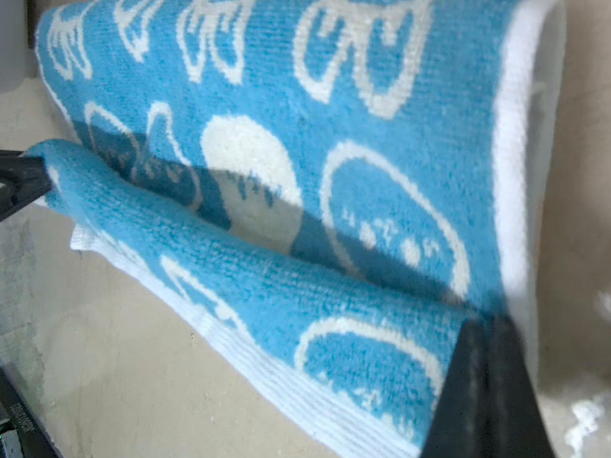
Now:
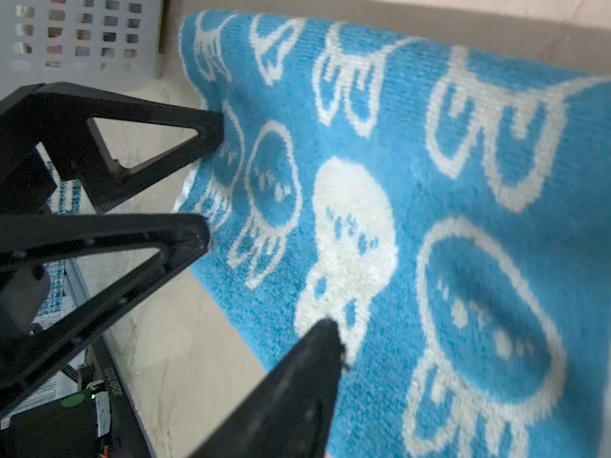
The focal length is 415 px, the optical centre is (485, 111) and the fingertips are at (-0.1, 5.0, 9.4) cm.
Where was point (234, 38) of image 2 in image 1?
[97, 20]
